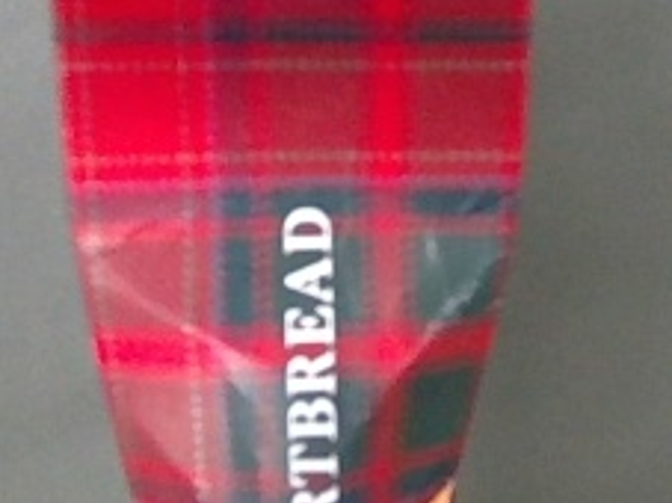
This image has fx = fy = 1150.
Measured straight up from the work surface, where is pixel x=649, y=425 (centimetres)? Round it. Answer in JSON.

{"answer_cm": 0}

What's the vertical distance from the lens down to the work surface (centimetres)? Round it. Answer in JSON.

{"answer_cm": 33}

